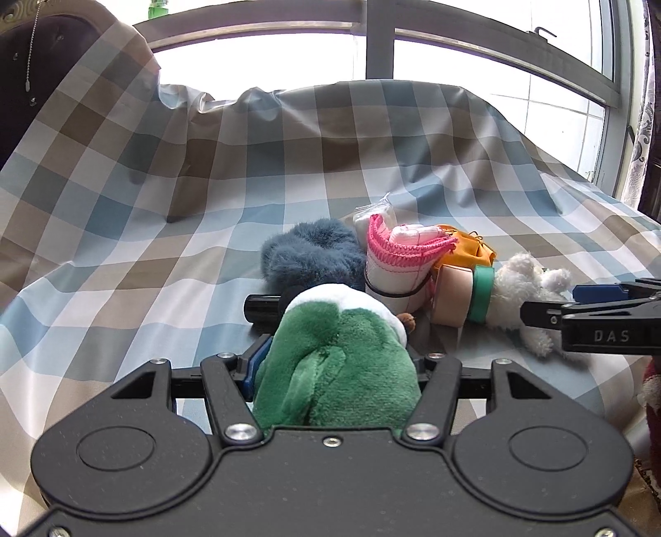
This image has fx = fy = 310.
Tell which is farther away: the green plush toy seen at 334,371 or pixel 513,340. Answer in a sentence.
Looking at the green plush toy seen at 334,371 and pixel 513,340, the one further back is pixel 513,340.
Estimate the distance that separates pixel 165,185 and the green plush toy seen at 334,371. Answer in a sentence.
The distance separating pixel 165,185 and the green plush toy seen at 334,371 is roughly 46cm.
Is distance camera to pixel 238,263 smaller than 20cm?
no
